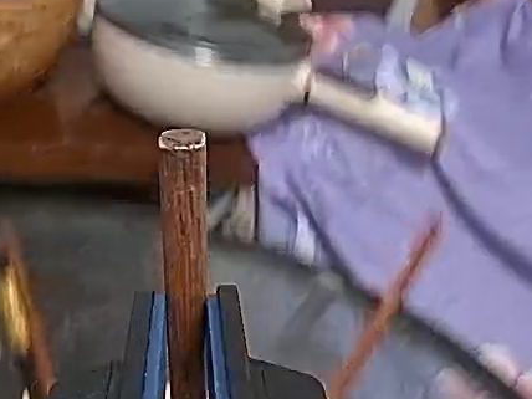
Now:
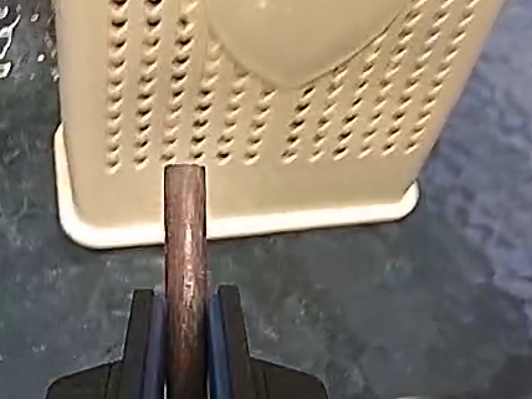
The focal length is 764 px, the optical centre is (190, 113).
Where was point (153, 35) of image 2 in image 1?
out of view
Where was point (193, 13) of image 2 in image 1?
out of view
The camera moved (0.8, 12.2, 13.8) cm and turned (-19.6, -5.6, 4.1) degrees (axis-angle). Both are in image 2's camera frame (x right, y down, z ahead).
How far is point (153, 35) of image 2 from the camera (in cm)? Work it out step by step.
Same point in image 1: out of view, so can't triangulate
Depth by eye ≈ 20.1 cm
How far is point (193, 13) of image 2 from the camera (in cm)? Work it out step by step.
Same point in image 1: out of view, so can't triangulate
Depth by eye ≈ 19.7 cm
